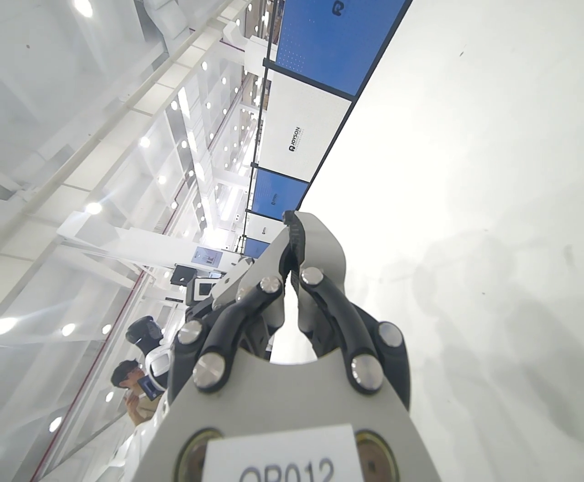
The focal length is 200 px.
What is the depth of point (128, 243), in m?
3.59
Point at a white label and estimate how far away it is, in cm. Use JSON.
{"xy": [323, 454], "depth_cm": 4.3}
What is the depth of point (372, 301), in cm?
19.6
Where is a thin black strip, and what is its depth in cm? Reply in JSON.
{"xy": [266, 62], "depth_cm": 187.8}
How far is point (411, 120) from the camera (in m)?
0.21
